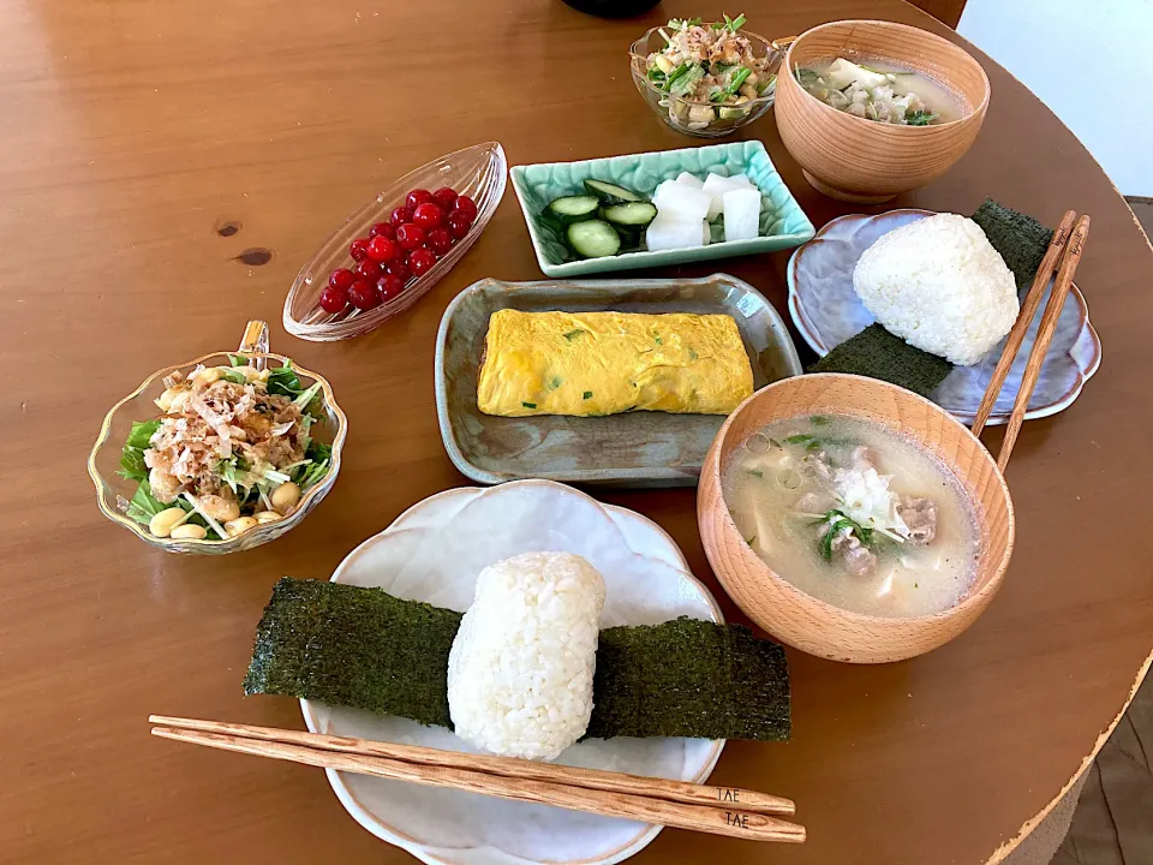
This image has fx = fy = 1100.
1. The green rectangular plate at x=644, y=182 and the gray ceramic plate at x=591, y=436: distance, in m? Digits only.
0.158
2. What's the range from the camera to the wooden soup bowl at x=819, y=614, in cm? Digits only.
35.6
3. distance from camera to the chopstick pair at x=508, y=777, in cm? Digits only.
36.0
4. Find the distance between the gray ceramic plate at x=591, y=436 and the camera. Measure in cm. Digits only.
48.1
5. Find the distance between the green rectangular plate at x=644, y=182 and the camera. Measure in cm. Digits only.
56.5
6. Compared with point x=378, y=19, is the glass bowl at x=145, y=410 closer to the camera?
yes
